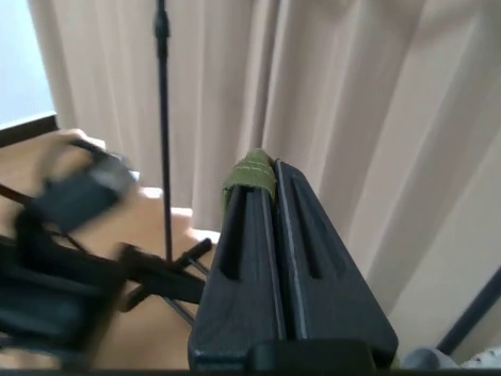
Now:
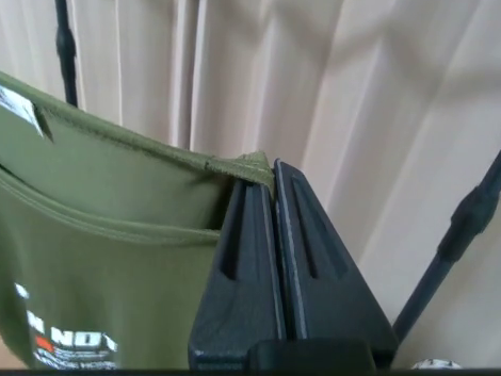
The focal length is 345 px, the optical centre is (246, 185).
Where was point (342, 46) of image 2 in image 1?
[433, 18]
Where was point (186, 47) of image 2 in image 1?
[268, 23]
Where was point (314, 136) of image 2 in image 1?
[393, 114]
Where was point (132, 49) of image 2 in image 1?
[214, 26]
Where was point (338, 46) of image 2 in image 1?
[427, 19]
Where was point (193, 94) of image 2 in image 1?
[271, 70]
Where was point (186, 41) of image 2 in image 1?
[268, 17]
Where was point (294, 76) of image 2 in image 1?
[377, 51]
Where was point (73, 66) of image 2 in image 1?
[165, 45]
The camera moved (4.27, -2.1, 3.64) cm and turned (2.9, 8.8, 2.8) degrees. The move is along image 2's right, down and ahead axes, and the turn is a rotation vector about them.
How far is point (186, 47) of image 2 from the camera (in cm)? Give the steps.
Match in image 1: (268, 23)
Lens distortion: small
Without the rotation = (268, 23) rotated by (-2.9, -8.8, -2.8) degrees = (208, 44)
Parallax in x = 208 - 186 = 22 px
Pixels from centre = 208 - 246 = -38 px
Depth = (focal length * move right - pixels from centre * move ahead) / parallax = (345 * 4.27 - (-38) * 3.64) / 22 = (1473.15 - (-138.32)) / 22 = 1611.47 / 22 = 73.2 cm
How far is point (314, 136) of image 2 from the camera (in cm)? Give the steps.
Match in image 1: (393, 114)
Lens distortion: small
Without the rotation = (393, 114) rotated by (-2.9, -8.8, -2.8) degrees = (330, 130)
Parallax in x = 330 - 314 = 16 px
Pixels from centre = 330 - 246 = 84 px
Depth = (focal length * move right - pixels from centre * move ahead) / parallax = (345 * 4.27 - 84 * 3.64) / 16 = (1473.15 - 305.76) / 16 = 1167.39 / 16 = 73.0 cm
